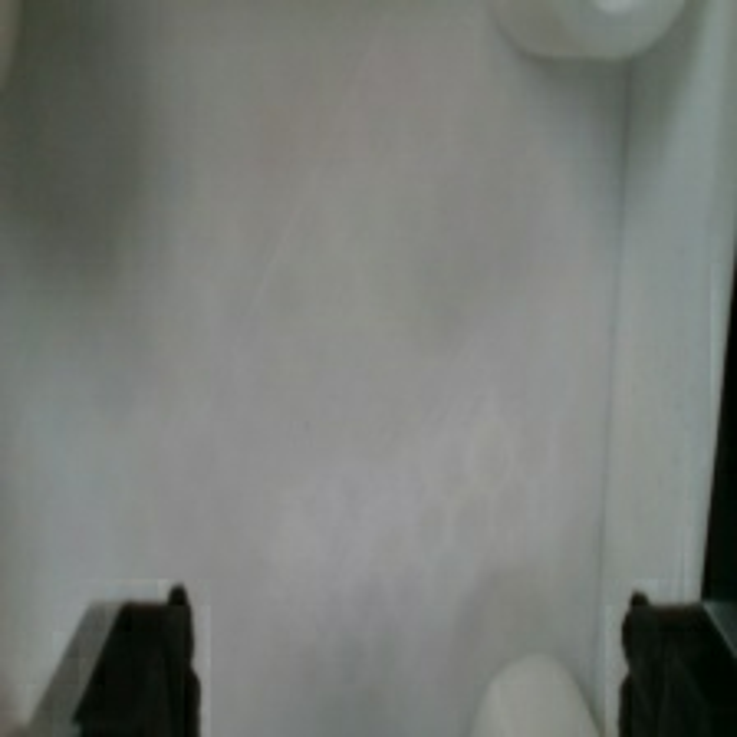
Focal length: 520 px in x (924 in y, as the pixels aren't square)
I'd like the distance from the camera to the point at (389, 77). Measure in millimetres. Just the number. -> 105
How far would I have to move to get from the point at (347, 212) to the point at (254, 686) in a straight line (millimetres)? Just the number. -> 68
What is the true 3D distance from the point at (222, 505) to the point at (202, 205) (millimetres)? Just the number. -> 37
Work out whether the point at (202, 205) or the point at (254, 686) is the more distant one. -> point at (254, 686)
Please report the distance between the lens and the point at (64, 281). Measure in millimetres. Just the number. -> 102
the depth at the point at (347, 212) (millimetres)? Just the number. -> 108
